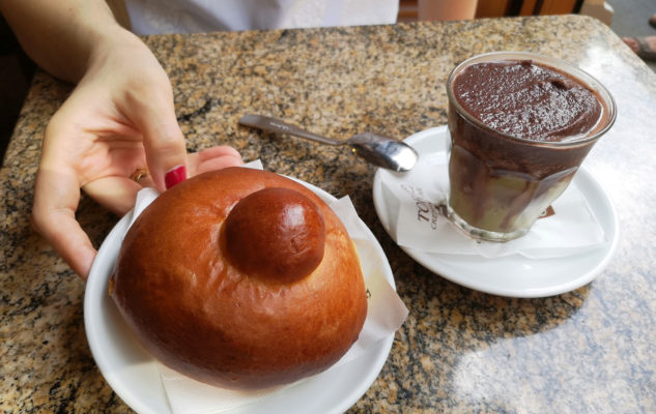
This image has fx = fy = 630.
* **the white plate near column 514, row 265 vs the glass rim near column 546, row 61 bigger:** the white plate
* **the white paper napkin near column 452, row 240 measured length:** 13.1 cm
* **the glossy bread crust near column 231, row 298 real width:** 10.4 cm
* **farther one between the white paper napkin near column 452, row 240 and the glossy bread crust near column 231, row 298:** the white paper napkin
